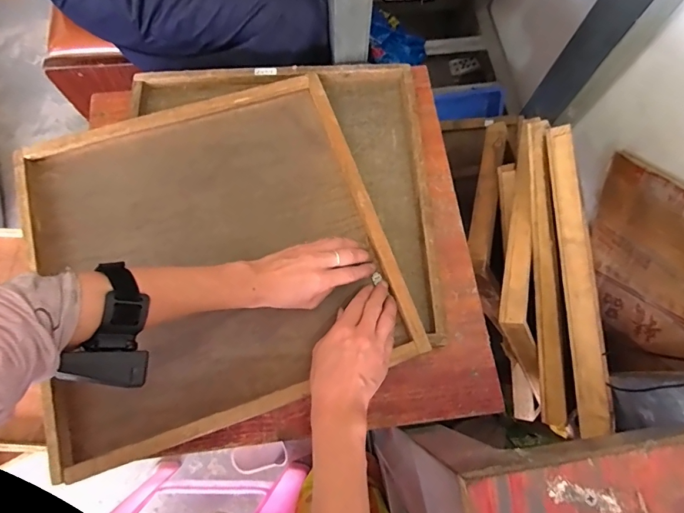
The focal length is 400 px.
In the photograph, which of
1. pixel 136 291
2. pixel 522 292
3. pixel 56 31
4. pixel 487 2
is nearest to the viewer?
pixel 136 291

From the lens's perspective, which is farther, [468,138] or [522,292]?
[468,138]

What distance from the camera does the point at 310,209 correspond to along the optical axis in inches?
20.25

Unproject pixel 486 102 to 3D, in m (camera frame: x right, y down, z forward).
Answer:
(0.375, -0.400, 1.032)

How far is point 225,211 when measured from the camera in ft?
1.683

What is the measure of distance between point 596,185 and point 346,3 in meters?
0.619

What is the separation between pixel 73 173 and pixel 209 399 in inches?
13.37

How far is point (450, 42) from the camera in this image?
1.102 meters

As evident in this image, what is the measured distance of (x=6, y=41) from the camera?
4.179 ft

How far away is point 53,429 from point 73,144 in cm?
34.1

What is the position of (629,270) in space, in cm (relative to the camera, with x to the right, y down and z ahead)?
(53.2, 2.7, 73.6)

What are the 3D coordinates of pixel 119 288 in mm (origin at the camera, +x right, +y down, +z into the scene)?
(-197, 28, 354)

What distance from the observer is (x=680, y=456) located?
237mm

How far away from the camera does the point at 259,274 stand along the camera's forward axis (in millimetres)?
427

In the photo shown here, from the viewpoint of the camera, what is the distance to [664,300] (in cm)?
66.5

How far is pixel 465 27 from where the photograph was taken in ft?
4.021

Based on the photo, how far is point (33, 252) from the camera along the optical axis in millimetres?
471

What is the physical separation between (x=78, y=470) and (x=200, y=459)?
0.567 metres

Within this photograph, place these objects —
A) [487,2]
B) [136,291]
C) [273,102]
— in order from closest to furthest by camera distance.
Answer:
[136,291], [273,102], [487,2]

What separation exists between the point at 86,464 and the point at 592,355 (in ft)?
1.788

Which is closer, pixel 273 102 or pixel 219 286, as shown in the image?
pixel 219 286

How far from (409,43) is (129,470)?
3.670ft
